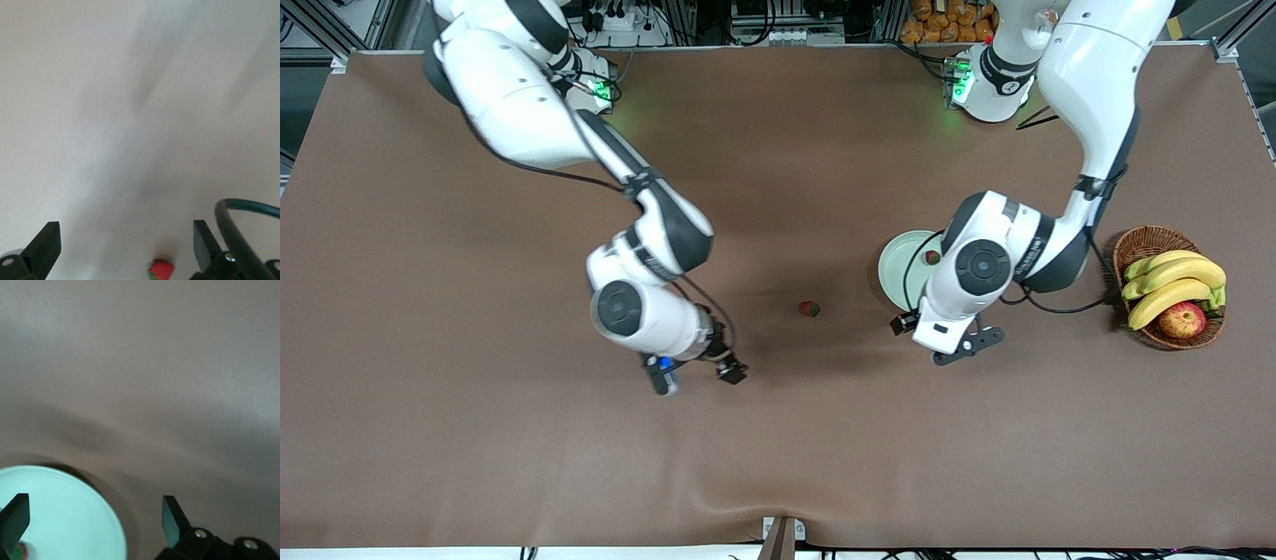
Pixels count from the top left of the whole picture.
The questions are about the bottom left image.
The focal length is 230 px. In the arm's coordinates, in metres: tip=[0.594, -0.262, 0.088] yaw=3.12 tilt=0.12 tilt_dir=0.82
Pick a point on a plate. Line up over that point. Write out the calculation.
Plate: pixel (56, 514)
Going straight down, the gripper lands at: (107, 463)
Offset right in the picture ≈ -0.063 m
Offset up in the picture ≈ -0.064 m
Picture right, in the arm's axes = (cos(yaw), sin(yaw)) = (cos(3.12), sin(3.12)) = (-1.000, 0.022)
Picture up, in the arm's axes = (-sin(yaw), cos(yaw)) = (-0.022, -1.000)
Move = offset right × picture right + offset up × picture up = -0.063 × (-1.000, 0.022) + (-0.064) × (-0.022, -1.000) = (0.064, 0.063) m
New position = tip + move = (0.594, -0.262) + (0.064, 0.063) = (0.658, -0.199) m
Length of the move = √(0.064² + 0.063²) = 0.090 m
Already lined up (within 0.02 m)? 0.090 ≥ 0.02, so no
